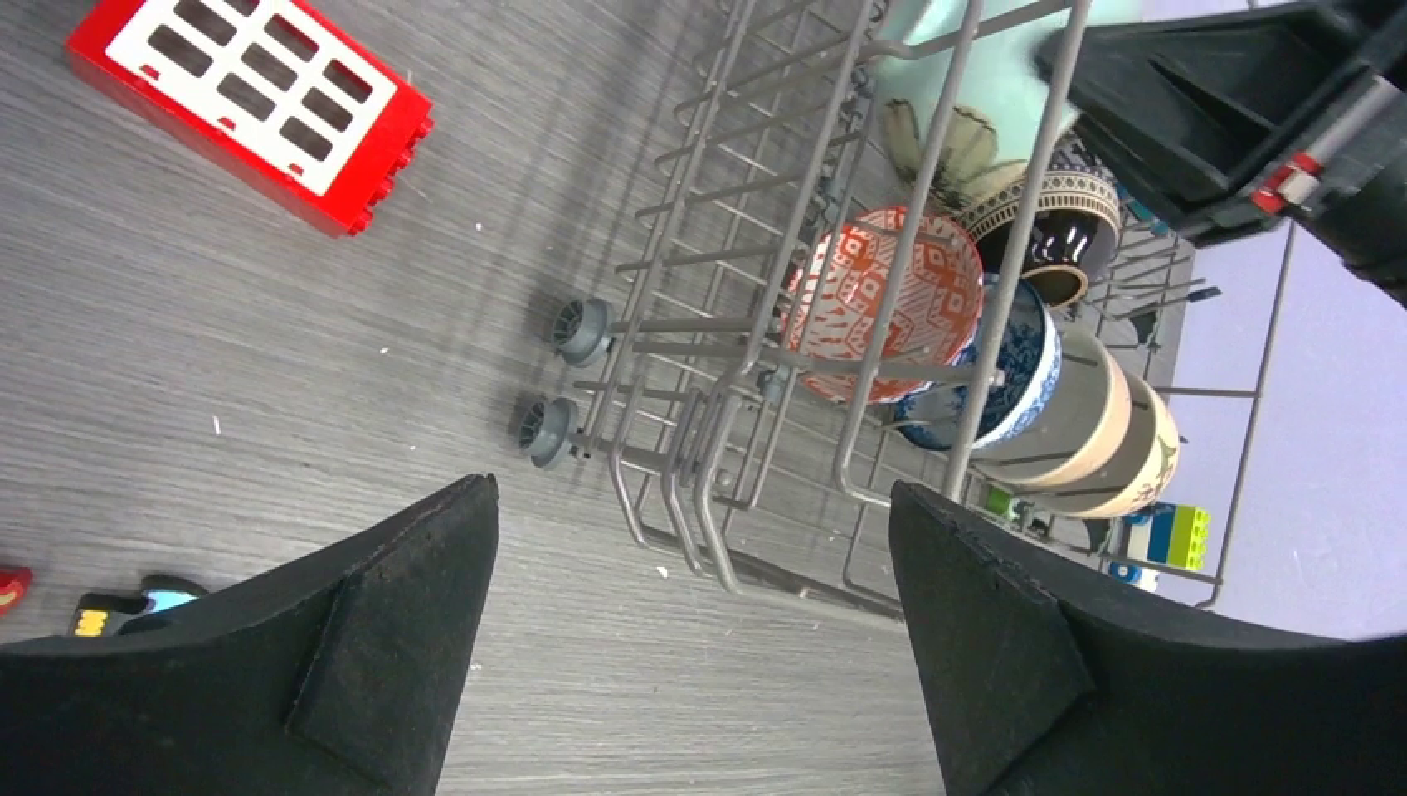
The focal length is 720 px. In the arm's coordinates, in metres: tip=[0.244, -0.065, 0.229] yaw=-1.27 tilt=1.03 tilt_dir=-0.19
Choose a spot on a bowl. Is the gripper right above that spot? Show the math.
Bowl: pixel (1062, 448)
Going straight down, the gripper lands at: (398, 436)
Gap right in the picture: about 0.356 m
Gap up in the picture: about -0.017 m
Picture right, in the arm's axes = (cos(yaw), sin(yaw)) = (cos(-1.27), sin(-1.27)) = (0.296, -0.955)
Picture up, in the arm's axes = (-sin(yaw), cos(yaw)) = (0.955, 0.296)
Move = gap right * picture right + gap up * picture up = 0.356 * (0.296, -0.955) + (-0.017) * (0.955, 0.296) = (0.089, -0.345) m
New position = tip + move = (0.244, -0.065) + (0.089, -0.345) = (0.333, -0.410) m
Length of the move = sqrt(0.089^2 + (-0.345)^2) = 0.356 m
Lined up (within 0.02 m)? 0.356 >= 0.02, so no
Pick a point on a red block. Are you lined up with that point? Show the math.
Red block: pixel (241, 73)
Going straight down, the gripper lands at: (398, 436)
Gap right in the picture: about -0.063 m
Gap up in the picture: about 0.132 m
Picture right, in the arm's axes = (cos(yaw), sin(yaw)) = (cos(-1.27), sin(-1.27)) = (0.296, -0.955)
Picture up, in the arm's axes = (-sin(yaw), cos(yaw)) = (0.955, 0.296)
Move = gap right * picture right + gap up * picture up = -0.063 * (0.296, -0.955) + 0.132 * (0.955, 0.296) = (0.107, 0.099) m
New position = tip + move = (0.244, -0.065) + (0.107, 0.099) = (0.351, 0.034) m
Length of the move = sqrt(0.107^2 + 0.099^2) = 0.146 m
Lined up (within 0.02 m)? 0.146 >= 0.02, so no
